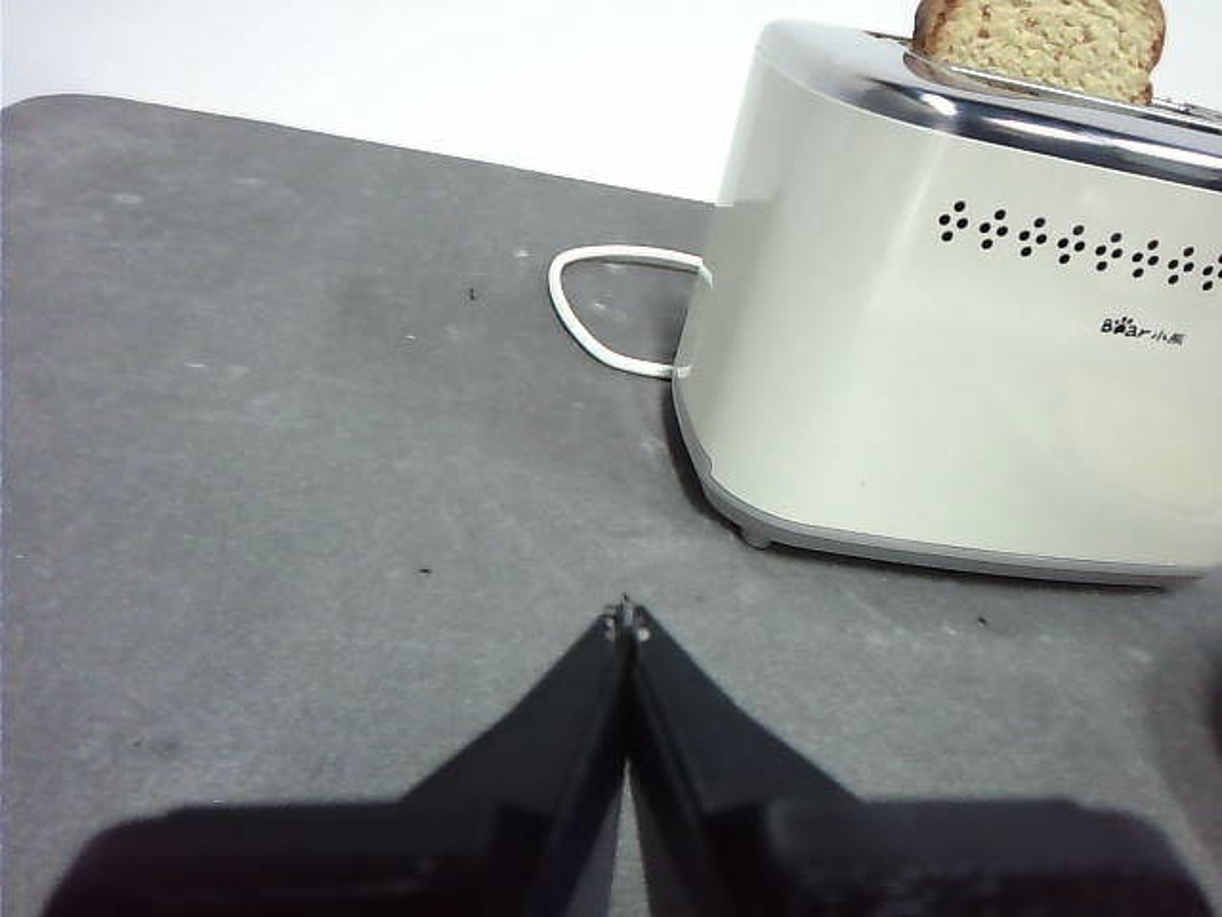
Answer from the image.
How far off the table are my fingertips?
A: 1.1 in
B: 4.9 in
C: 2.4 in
B
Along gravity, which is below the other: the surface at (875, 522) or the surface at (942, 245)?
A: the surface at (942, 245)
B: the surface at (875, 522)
B
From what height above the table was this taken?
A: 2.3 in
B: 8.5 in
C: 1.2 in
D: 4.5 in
B
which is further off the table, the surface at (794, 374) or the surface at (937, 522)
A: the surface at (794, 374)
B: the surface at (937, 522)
A
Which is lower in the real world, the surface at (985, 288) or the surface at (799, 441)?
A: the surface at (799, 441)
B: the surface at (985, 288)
A
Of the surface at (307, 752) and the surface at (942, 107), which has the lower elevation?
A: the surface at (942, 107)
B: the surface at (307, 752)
B
